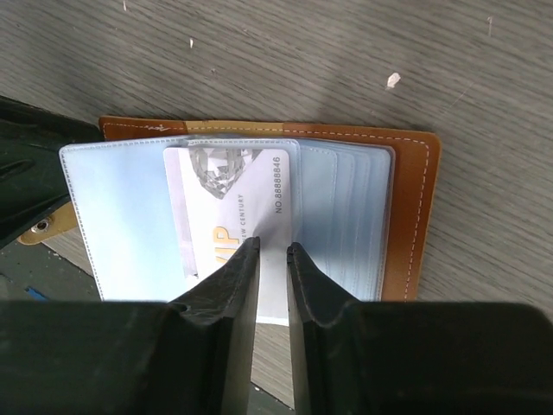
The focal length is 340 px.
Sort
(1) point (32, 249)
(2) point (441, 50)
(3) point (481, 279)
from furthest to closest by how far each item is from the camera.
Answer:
1. (1) point (32, 249)
2. (3) point (481, 279)
3. (2) point (441, 50)

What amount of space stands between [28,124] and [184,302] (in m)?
0.106

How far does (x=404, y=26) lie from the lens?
0.346ft

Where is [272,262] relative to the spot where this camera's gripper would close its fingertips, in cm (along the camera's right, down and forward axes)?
(0.0, 0.7, 0.4)

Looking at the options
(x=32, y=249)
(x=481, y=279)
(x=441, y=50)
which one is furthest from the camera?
(x=32, y=249)

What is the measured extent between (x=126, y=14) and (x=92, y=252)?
10.9cm

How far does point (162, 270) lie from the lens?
0.171 meters

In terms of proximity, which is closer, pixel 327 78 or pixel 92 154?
pixel 327 78

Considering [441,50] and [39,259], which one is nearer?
[441,50]

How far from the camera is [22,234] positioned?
147 millimetres

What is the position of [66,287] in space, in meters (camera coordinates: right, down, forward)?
(-0.158, 0.060, 0.252)

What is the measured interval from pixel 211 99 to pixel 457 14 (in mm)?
93

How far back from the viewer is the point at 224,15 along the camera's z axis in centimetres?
12.6

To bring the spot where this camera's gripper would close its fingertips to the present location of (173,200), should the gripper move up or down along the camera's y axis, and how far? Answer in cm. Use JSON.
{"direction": "up", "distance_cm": 2.1}

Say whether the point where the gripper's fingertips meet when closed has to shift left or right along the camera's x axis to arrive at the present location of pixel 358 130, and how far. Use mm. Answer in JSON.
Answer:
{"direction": "right", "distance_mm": 32}

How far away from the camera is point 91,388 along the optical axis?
0.029 meters

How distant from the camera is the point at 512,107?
103 millimetres

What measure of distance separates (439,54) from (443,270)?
0.260 ft

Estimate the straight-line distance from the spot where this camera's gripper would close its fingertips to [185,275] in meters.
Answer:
0.052

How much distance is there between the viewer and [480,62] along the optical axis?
0.334 ft

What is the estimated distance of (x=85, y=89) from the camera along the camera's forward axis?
167 millimetres

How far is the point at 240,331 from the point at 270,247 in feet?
0.229

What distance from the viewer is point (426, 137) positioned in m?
0.113

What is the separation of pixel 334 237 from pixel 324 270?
0.056 ft

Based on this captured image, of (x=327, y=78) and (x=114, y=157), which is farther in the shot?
(x=114, y=157)

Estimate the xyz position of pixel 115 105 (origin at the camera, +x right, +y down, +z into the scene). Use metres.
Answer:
(-0.079, -0.050, 0.163)

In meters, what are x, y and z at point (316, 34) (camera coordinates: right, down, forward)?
(0.013, -0.060, 0.116)
